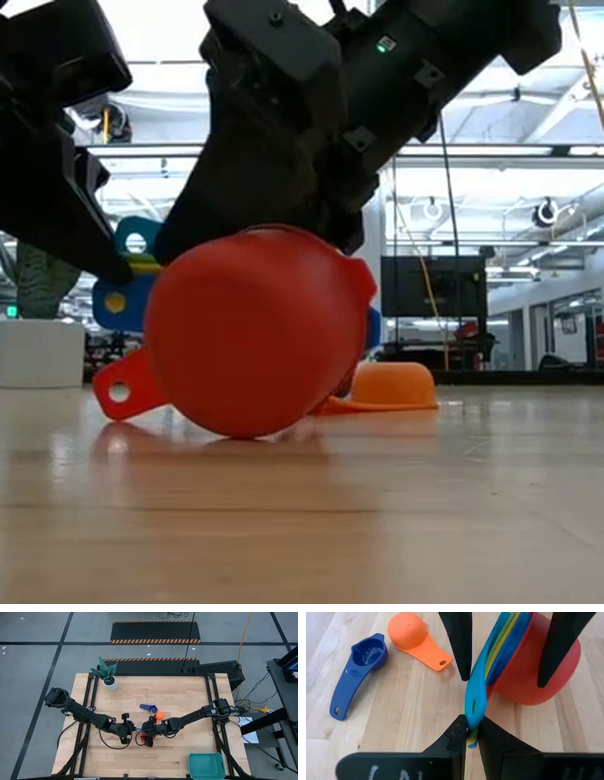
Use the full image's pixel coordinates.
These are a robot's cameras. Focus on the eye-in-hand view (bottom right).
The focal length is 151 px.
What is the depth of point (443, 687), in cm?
20.3
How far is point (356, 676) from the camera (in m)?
0.202
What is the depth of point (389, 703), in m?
0.203
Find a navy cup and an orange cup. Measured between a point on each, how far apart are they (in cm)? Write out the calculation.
Navy cup: at (357, 670), depth ≈ 20.5 cm
Orange cup: at (415, 635), depth ≈ 22.2 cm
Difference in the image plane ≈ 9.3 cm
Depth difference = 22.2 - 20.5 = 1.7 cm
Distance = sqrt(difference in the image plane^2 + depth difference^2) = sqrt(9.3^2 + 1.7^2) = 9.5 cm
